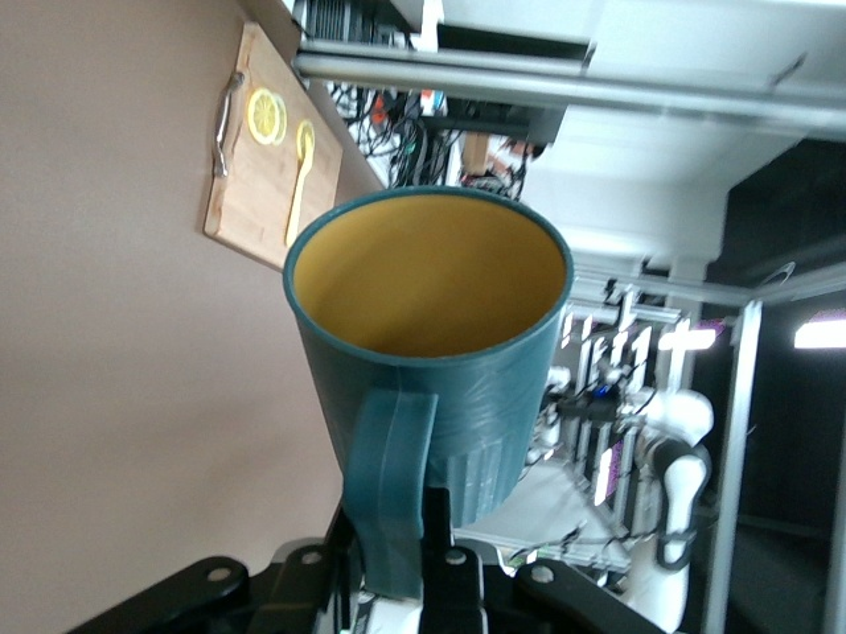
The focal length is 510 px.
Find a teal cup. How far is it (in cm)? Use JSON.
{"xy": [427, 291], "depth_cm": 18.6}
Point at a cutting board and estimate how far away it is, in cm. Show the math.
Pixel: (251, 198)
Opposite edges: (260, 260), (290, 69)
Span in the image = sqrt((290 - 260)^2 + (260 - 69)^2) = 193 px
Physical span: about 24.9 cm
Depth = focal length * physical span / span in the image = 510 * 24.9 / 193 = 65.8 cm
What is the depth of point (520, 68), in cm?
65.6
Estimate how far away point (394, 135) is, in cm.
122.3
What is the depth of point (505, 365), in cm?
12.2
